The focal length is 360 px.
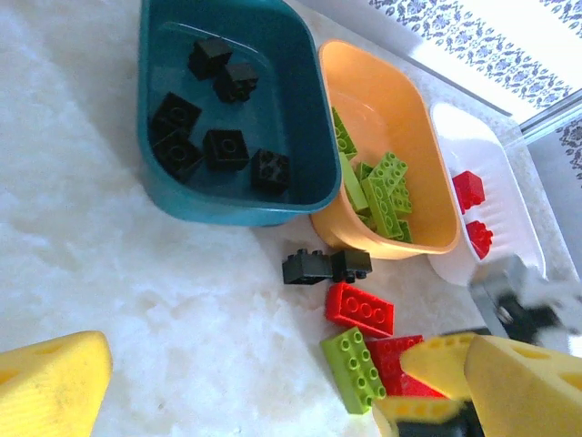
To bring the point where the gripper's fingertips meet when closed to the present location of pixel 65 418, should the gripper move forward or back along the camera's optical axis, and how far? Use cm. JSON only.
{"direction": "back", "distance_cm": 1.7}

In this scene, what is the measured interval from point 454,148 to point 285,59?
0.31m

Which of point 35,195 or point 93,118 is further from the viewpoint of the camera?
point 93,118

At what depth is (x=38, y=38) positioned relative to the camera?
28.7cm

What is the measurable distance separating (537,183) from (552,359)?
0.78 metres

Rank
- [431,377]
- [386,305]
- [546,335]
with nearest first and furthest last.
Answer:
[546,335]
[431,377]
[386,305]

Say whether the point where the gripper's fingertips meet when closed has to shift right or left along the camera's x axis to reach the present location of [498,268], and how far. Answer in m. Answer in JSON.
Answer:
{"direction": "right", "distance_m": 0.118}

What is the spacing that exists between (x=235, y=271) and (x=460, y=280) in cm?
27.5

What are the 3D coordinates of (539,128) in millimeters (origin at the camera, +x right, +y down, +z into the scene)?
(574, -209, 797)

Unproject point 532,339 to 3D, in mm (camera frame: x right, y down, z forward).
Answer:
(123, 58, 175)

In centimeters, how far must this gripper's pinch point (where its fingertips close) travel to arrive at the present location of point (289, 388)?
21.3

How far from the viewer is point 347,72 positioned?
0.43 meters

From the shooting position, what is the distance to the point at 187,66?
1.148ft

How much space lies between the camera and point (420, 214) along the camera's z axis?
0.42 metres

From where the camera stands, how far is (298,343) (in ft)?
0.99

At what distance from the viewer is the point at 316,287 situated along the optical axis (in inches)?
13.11

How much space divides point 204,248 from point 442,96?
0.55 meters

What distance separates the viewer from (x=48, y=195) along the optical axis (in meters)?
0.25

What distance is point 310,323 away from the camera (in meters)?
0.32

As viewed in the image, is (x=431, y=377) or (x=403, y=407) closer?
(x=403, y=407)

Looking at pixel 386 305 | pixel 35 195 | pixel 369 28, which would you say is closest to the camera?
pixel 35 195

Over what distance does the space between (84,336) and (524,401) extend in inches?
3.89

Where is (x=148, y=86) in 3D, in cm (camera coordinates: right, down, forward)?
(-12.1, -12.0, 31.7)

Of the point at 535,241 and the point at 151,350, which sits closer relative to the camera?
the point at 151,350

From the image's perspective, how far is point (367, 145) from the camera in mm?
455

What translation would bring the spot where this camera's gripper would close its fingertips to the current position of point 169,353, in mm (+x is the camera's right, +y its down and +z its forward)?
(-81, 58, 154)
